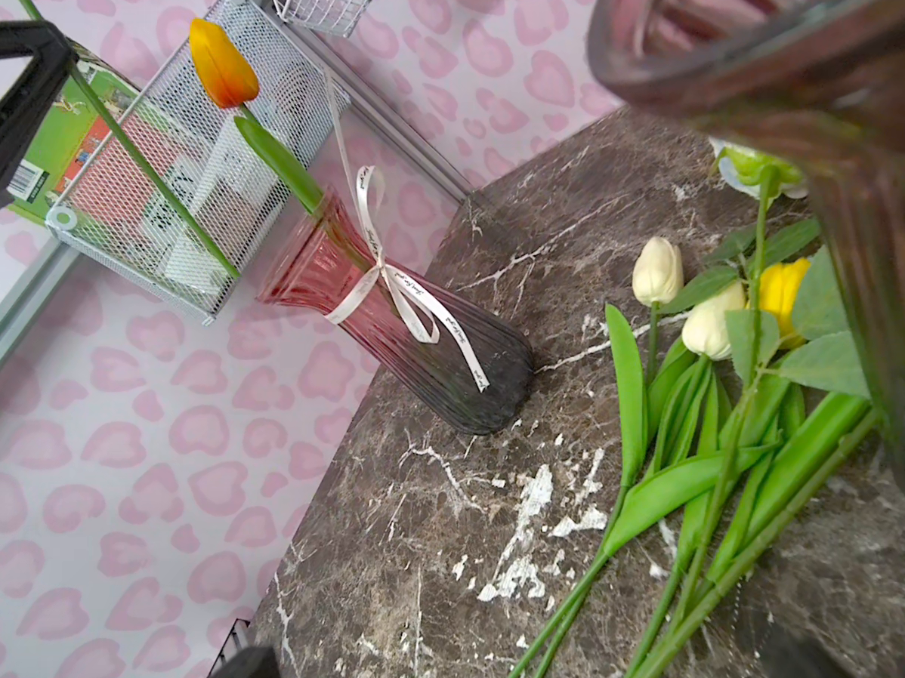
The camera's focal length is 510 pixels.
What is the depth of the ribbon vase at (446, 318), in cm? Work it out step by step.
Actual size: about 20.9 cm
Opposite edges: (301, 224), (533, 375)
Apparent size = sqrt((533 - 301)^2 + (375 - 224)^2) = 277 px
Depth = focal length * actual size / apparent size = 510 * 20.9 / 277 = 38.5 cm
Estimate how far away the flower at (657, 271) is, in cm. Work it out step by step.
Actual size: about 4.5 cm
Opposite edges: (657, 236), (657, 302)
Apparent size = 302 - 236 = 66 px
Depth = focal length * actual size / apparent size = 510 * 4.5 / 66 = 34.8 cm
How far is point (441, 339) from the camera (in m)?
0.400
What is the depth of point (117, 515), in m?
0.653
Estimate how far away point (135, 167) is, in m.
0.571
